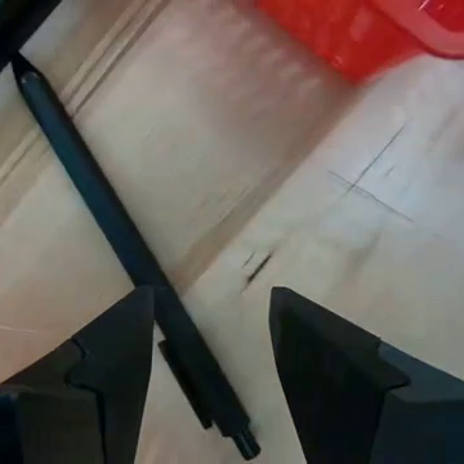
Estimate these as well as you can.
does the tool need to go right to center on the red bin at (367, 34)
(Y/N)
Y.
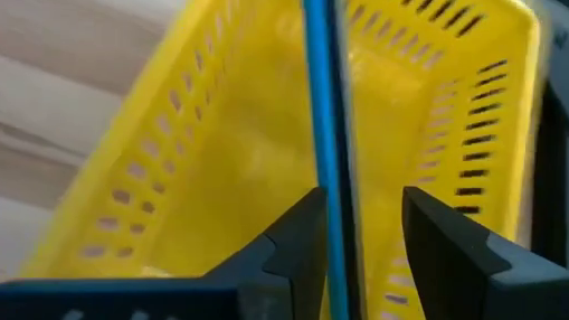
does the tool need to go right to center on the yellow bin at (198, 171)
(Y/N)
N.
